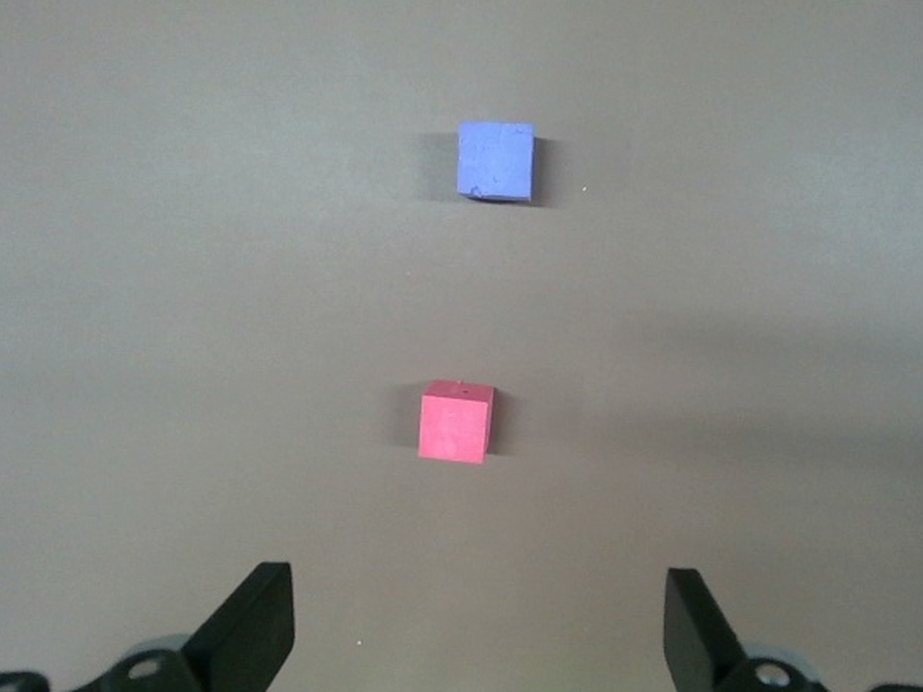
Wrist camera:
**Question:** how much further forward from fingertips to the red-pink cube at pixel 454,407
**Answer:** Roughly 16 inches.

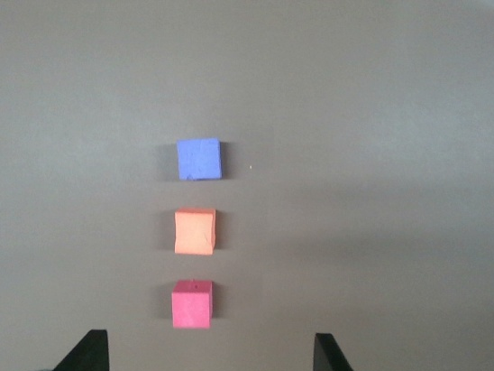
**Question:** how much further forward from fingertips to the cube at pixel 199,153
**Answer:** Roughly 14 inches.

